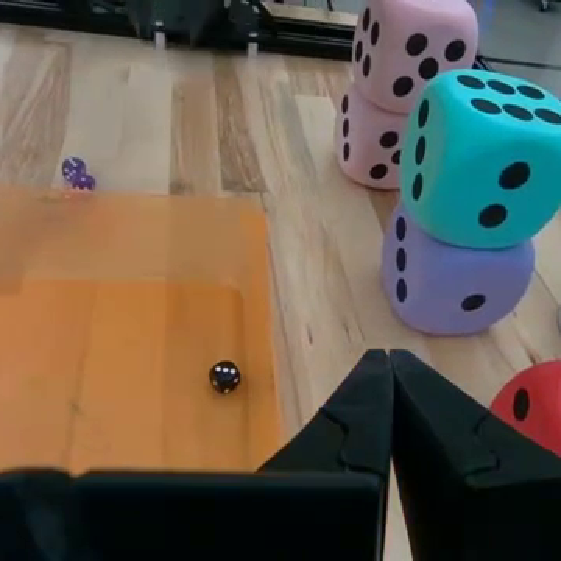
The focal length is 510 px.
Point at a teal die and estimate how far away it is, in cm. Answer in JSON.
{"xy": [490, 147], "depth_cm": 26.0}
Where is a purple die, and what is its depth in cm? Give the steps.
Position in the image: (455, 287)
Edge pixels: (382, 260), (520, 298)
Span in the image = sqrt((520 - 382)^2 + (298 - 260)^2) = 143 px
Real span: about 10.0 cm
Depth = focal length * real span / span in the image = 510 * 10.0 / 143 = 35.7 cm
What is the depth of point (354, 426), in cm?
7.0
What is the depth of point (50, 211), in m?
0.303
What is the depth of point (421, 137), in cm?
29.9
